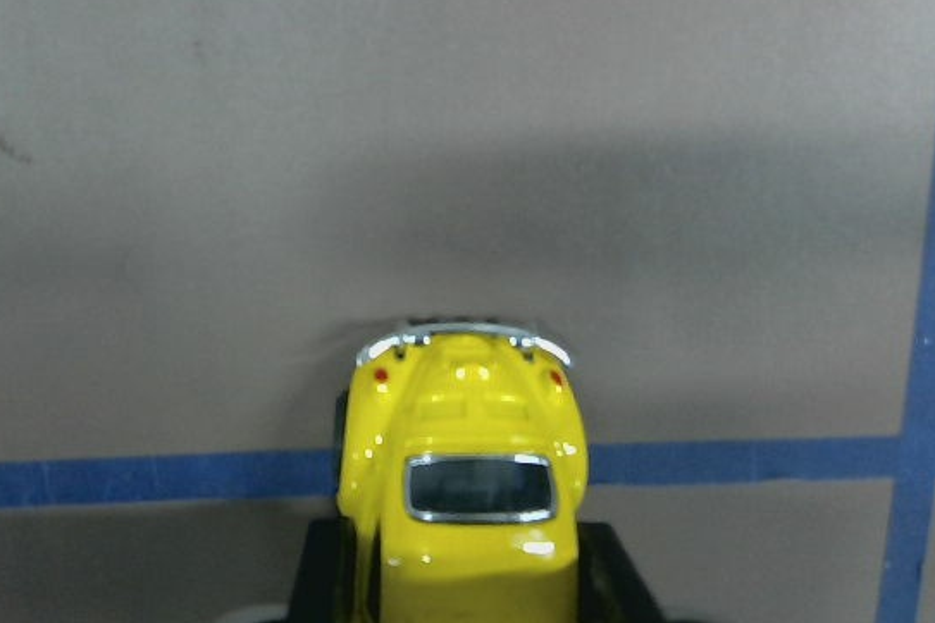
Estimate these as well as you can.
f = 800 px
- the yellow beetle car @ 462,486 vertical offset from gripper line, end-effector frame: 0.026 m up.
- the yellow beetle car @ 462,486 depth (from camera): 0.134 m.
